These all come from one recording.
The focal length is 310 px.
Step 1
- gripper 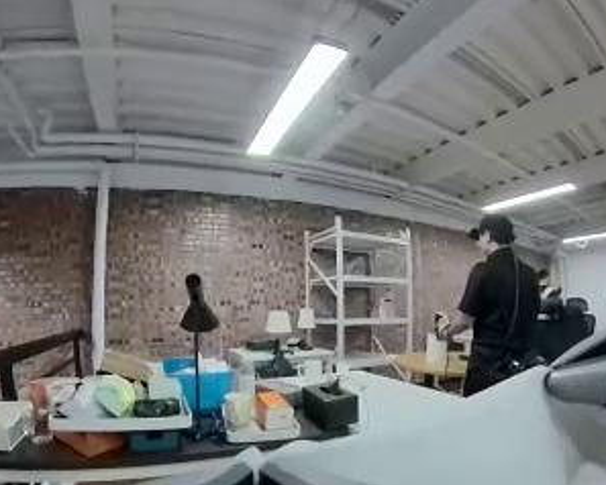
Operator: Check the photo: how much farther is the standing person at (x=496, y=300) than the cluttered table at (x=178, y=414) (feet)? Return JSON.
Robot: {"result_ft": 2.5}
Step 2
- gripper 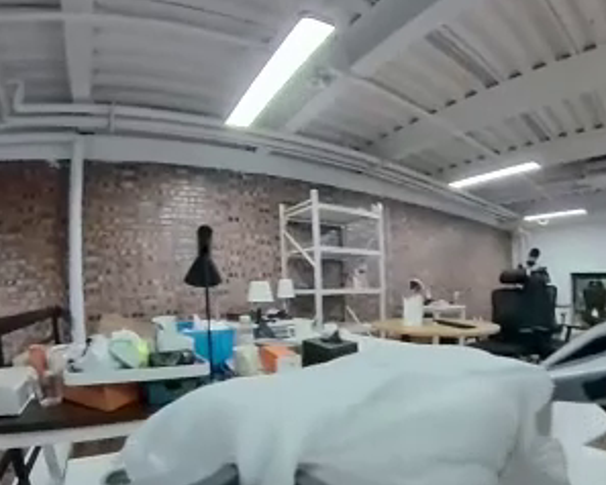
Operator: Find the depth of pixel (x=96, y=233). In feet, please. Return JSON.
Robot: {"result_ft": 8.0}
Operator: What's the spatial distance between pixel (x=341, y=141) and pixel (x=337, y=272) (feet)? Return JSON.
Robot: {"result_ft": 5.6}
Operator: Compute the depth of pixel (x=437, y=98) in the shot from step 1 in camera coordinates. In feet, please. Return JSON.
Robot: {"result_ft": 9.2}
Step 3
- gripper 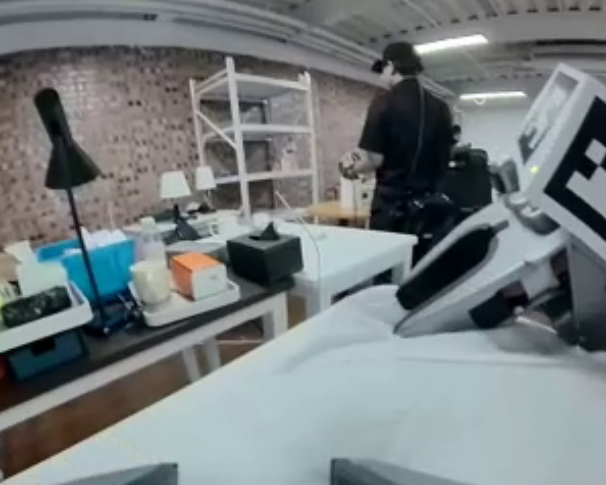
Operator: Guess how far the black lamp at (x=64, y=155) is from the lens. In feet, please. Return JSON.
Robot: {"result_ft": 1.6}
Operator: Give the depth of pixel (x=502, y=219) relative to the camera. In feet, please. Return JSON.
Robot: {"result_ft": 0.7}
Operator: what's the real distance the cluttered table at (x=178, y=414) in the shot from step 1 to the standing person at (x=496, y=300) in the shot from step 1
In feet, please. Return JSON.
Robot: {"result_ft": 5.1}
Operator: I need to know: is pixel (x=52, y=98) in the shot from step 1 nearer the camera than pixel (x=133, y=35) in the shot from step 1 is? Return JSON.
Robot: {"result": false}
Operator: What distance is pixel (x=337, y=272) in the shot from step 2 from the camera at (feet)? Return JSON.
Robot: {"result_ft": 12.8}
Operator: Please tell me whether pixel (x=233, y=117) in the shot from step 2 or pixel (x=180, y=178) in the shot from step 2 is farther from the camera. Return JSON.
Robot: {"result": "pixel (x=180, y=178) in the shot from step 2"}
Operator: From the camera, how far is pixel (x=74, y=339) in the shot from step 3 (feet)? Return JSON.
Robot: {"result_ft": 1.4}
